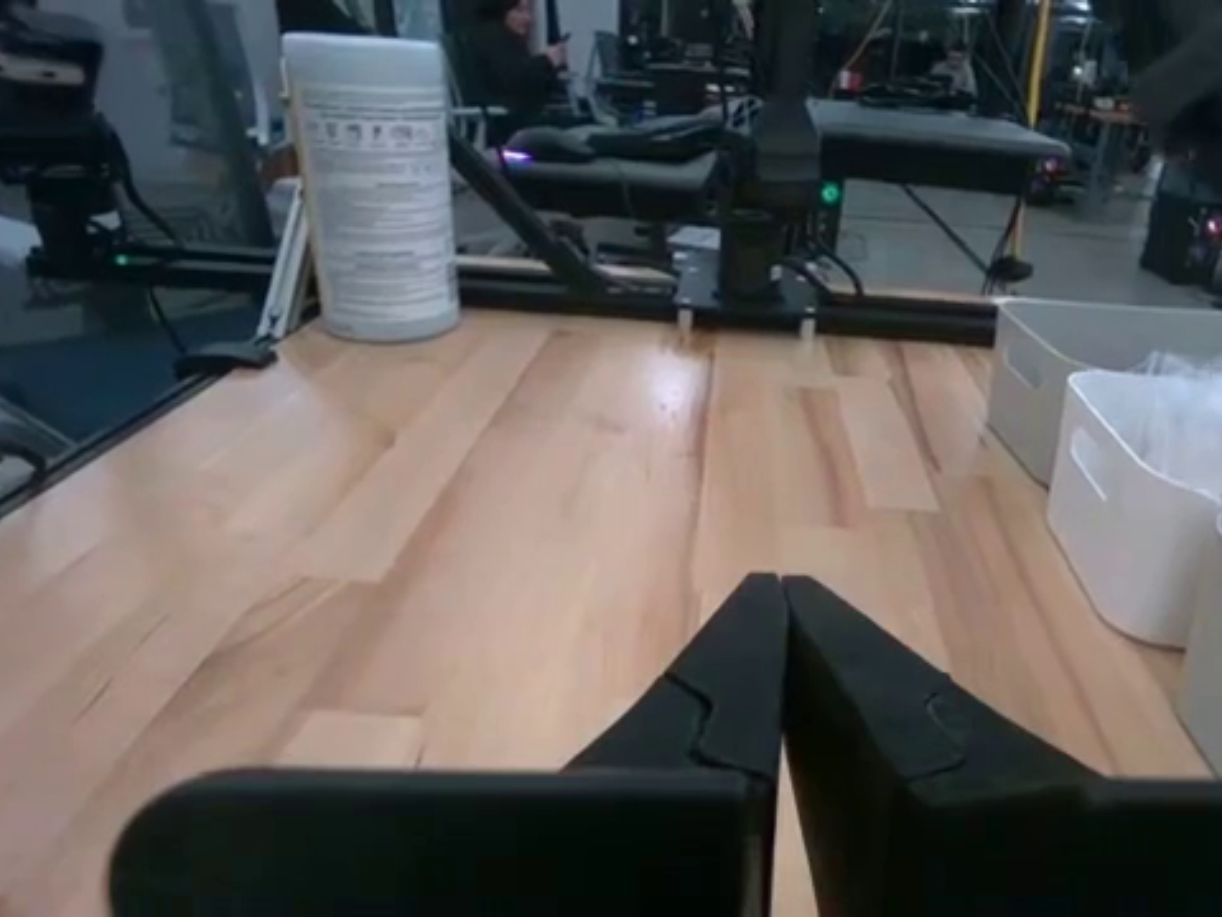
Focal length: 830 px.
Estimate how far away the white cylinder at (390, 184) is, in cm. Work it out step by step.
Real size: about 10.0 cm
Opposite edges: (307, 189), (449, 181)
Size in the image = sqrt((449 - 307)^2 + (189 - 181)^2) = 142 px
Distance from the camera = focal length * real size / size in the image = 830 * 10.0 / 142 = 58.5 cm
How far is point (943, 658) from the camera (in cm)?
34.7
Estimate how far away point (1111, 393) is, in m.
0.434
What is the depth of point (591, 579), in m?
0.380
